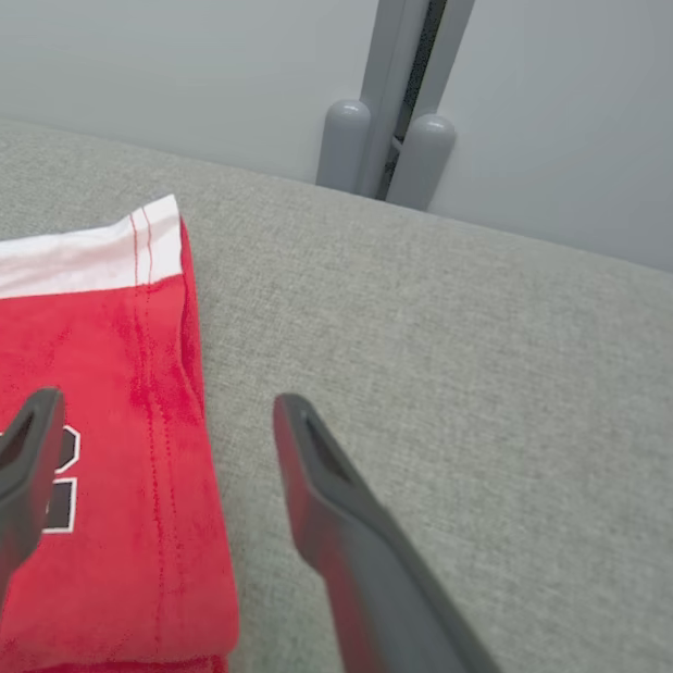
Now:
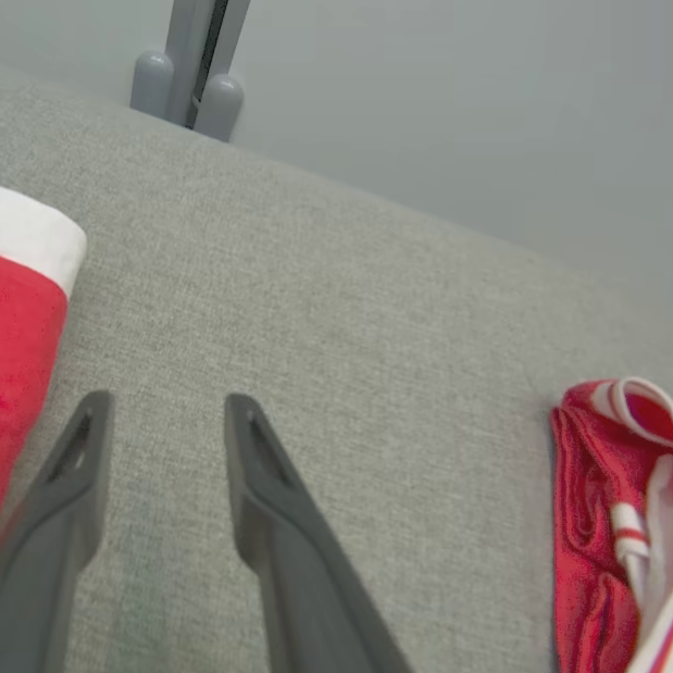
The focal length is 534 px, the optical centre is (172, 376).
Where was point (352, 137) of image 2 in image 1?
[601, 168]
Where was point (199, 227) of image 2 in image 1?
[425, 353]
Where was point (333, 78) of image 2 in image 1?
[574, 103]
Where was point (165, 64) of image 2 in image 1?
[361, 111]
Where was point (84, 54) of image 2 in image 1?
[270, 112]
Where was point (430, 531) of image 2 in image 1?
out of view
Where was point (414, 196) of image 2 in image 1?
out of view
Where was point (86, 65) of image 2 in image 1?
[273, 123]
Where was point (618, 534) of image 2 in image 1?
out of view
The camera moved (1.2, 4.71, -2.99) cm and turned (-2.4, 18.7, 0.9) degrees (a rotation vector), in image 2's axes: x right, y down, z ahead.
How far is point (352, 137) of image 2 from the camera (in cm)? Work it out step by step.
Match in image 1: (601, 168)
Lens distortion: too large to triangulate
Depth ≈ 52.7 cm
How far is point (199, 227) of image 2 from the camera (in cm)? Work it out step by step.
Match in image 1: (425, 353)
Lens distortion: small
Corrected for the turn = (425, 353) rotated by (2.4, -18.7, -0.9) degrees = (234, 331)
Shift in y = 331 − 227 = 104 px
Pixels from centre = 331 − 376 = -45 px
Depth = (focal length × move down − pixels from centre × move ahead) / shift = (534 × 4.71 − (-45) × (-2.99)) / 104 = (2515.14 − 134.55) / 104 = 2380.59 / 104 = 22.9 cm
